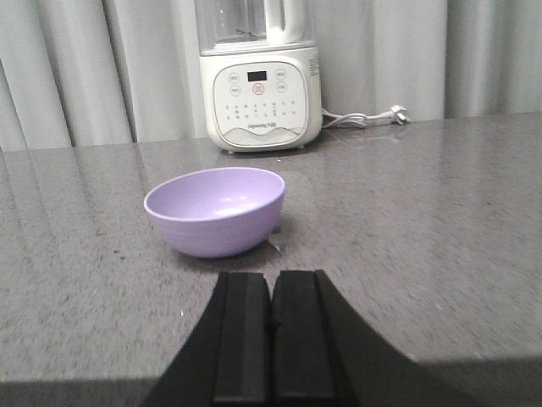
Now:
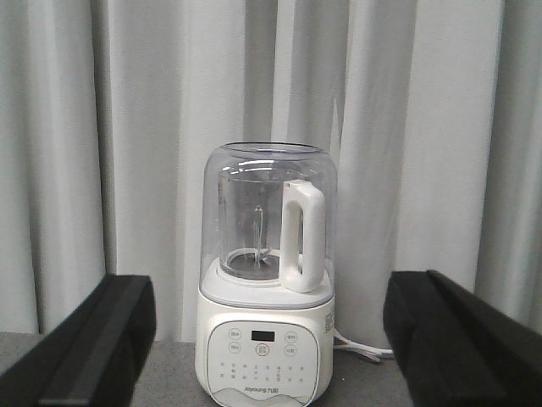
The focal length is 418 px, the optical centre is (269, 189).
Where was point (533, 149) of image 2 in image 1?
out of view
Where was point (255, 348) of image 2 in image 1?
[252, 89]
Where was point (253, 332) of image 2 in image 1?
[249, 74]
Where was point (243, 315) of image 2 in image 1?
[238, 60]
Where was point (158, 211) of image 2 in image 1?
[156, 18]
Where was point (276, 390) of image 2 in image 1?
[274, 124]
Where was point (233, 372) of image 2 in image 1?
[237, 113]
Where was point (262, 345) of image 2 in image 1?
[258, 85]
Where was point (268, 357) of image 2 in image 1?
[264, 95]
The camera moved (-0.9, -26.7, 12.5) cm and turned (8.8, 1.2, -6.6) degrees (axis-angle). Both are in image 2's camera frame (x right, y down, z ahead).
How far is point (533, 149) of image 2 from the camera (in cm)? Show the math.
Same point in image 1: out of view, so can't triangulate
Depth by eye ≈ 67.9 cm
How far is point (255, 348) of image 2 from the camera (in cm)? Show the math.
Same point in image 1: (252, 89)
Lens distortion: small
Without the rotation = (252, 89) rotated by (-8.8, -1.2, 6.6) degrees = (251, 153)
Parallax in y = 153 - 348 = -195 px
Pixels from centre = 153 - 189 = -36 px
Depth = (focal length · move down - pixels from centre · move ahead) / parallax = (418 · (-26.7) - (-36) · 12.5) / (-195) = (-11160.6 - (-450)) / (-195) = -10710.6 / (-195) = 54.9 cm
